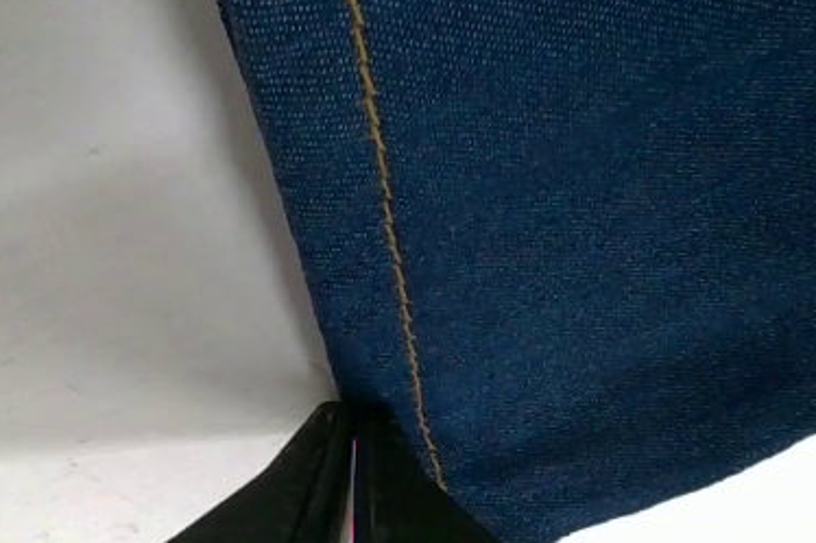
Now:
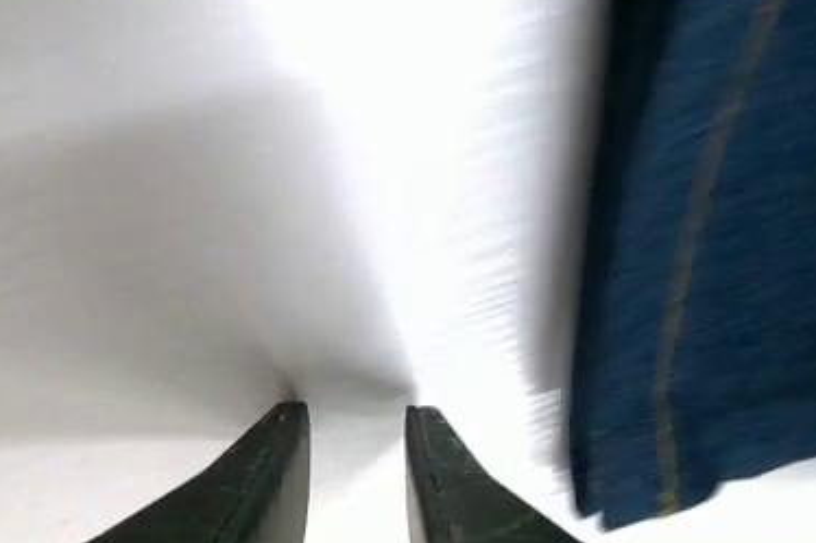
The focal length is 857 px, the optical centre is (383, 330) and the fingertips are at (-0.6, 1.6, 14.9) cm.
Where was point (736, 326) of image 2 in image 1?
[503, 377]
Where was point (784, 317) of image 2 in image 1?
[556, 372]
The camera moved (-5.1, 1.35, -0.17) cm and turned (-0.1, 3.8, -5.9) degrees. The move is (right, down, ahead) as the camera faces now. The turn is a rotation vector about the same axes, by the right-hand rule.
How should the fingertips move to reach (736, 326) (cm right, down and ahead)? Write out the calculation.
Same point in image 1: (503, 377)
Lens distortion: small
With the camera's turn undone = (503, 377) rotated by (0.1, -3.8, 5.9) degrees = (440, 384)
Parallax in x = 440 − 736 = -296 px
Pixels from centre = 440 − 383 = 57 px
Depth = (focal length × move right − pixels from centre × move ahead) / parallax = (857 × (-5.1) − 57 × (-0.17)) / (-296) = (-4370.7 − (-9.69)) / (-296) = -4361.01 / (-296) = 14.7 cm
Right of the camera = (x − centre x) × depth / focal length = (736 − 383) × 14.7 / 857 = 6.1 cm
Down from the camera = (y − centre y) × depth / focal length = (326 − 330) × 14.7 / 857 = -0.1 cm
Offset = (right, down, depth) − fingertips = (6.1, -0.1, 14.7) − (-0.6, 1.6, 14.9) = (6.7, -1.7, -0.2) cm
Would the fingertips close on that exact spot? no
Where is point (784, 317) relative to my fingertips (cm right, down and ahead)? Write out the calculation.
Same point in image 1: (556, 372)
Lens distortion: small
With the camera's turn undone = (556, 372) rotated by (0.1, -3.8, 5.9) degrees = (493, 385)
Parallax in x = 493 − 784 = -291 px
Pixels from centre = 493 − 383 = 110 px
Depth = (focal length × move right − pixels from centre × move ahead) / parallax = (857 × (-5.1) − 110 × (-0.17)) / (-291) = (-4370.7 − (-18.7)) / (-291) = -4352 / (-291) = 15.0 cm
Right of the camera = (x − centre x) × depth / focal length = (784 − 383) × 15.0 / 857 = 7.0 cm
Down from the camera = (y − centre y) × depth / focal length = (317 − 330) × 15.0 / 857 = -0.2 cm
Offset = (right, down, depth) − fingertips = (7.0, -0.2, 15.0) − (-0.6, 1.6, 14.9) = (7.6, -1.8, 0.1) cm
Would the fingertips close on that exact spot? no
